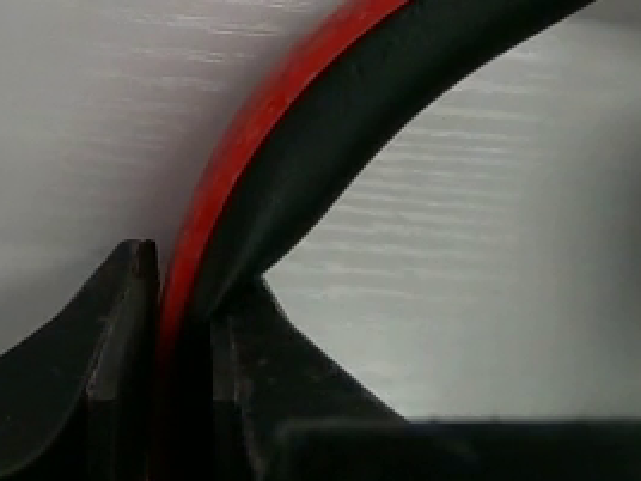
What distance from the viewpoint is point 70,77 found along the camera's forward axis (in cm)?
14.2

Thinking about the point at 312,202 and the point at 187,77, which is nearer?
the point at 312,202

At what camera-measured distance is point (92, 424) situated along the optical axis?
7.8 cm

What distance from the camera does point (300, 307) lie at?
0.160 meters

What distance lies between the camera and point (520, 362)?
17.4cm

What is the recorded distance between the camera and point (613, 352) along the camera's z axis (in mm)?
178

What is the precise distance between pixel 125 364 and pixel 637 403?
0.383 ft

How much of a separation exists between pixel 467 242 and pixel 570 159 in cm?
2.3

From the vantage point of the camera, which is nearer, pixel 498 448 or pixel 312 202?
pixel 498 448

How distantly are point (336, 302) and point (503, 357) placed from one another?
0.109ft

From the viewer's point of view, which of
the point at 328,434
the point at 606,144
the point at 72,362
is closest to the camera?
the point at 328,434

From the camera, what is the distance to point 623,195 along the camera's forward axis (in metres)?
0.172

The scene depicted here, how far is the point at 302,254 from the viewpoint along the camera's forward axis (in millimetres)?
158

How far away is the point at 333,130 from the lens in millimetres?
118

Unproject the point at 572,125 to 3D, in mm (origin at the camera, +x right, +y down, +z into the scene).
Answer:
(43, -20, 167)

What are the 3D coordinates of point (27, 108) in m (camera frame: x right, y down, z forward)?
(-0.046, -0.021, 0.142)

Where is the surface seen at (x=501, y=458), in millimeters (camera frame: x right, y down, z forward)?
(6, 8, 35)

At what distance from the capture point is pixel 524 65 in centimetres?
16.2

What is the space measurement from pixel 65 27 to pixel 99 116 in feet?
0.048

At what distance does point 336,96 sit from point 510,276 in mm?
66

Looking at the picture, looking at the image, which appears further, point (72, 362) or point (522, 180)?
point (522, 180)

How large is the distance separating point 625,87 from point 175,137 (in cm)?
7.9

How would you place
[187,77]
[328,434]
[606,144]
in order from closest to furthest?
[328,434] → [187,77] → [606,144]
